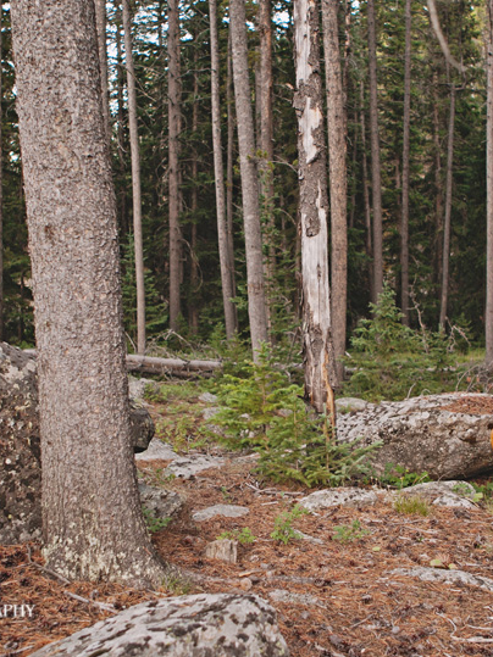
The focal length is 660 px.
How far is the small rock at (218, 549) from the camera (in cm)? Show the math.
Endpoints: (203, 551), (237, 551)
Actual size ≈ 23.8 cm
Apparent size = 237 - 203 = 34 px
Depth = focal length * actual size / apparent size = 660 * 23.8 / 34 = 462.0 cm
